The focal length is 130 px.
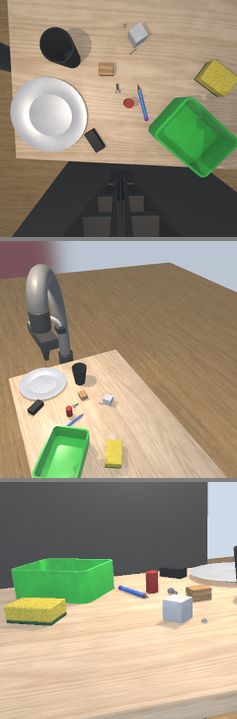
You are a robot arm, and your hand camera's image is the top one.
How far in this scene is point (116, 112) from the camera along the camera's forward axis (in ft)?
1.431

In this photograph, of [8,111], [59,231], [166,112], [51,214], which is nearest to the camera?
[166,112]

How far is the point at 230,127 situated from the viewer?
1.489ft

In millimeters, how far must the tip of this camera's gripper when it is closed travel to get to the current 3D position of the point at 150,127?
343

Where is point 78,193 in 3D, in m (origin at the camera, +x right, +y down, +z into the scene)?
(-0.220, 0.407, 0.704)

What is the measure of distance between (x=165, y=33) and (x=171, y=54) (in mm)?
65

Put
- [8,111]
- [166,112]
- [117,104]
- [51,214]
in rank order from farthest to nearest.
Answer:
[8,111] → [51,214] → [117,104] → [166,112]

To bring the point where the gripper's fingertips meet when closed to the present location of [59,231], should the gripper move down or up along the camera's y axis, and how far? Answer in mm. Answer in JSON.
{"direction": "down", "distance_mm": 387}

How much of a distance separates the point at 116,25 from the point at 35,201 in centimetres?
180.7

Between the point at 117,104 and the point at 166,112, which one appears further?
the point at 117,104

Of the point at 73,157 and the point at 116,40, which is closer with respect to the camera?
the point at 116,40

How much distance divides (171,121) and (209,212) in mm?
558

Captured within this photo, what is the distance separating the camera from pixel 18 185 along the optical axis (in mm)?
1382

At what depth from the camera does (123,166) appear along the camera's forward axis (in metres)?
1.015

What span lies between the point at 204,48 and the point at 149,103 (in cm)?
24.6

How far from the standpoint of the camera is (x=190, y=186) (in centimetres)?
82.9

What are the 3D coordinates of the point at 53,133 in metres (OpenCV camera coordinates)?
(-0.219, 0.049, 0.438)

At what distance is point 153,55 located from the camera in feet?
1.350

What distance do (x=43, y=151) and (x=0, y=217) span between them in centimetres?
174.0

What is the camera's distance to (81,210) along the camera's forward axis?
1.963 ft

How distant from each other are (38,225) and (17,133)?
39.2 cm

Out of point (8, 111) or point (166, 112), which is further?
point (8, 111)

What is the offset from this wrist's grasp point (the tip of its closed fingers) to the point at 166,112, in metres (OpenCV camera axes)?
(0.149, -0.068, 0.291)

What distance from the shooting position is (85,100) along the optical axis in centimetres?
42.8

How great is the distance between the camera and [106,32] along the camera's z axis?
1.306 feet

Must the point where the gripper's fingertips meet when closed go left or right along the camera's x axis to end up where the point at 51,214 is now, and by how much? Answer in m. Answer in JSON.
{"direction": "left", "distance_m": 0.296}

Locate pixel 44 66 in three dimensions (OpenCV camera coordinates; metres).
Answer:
(-0.234, -0.164, 0.409)
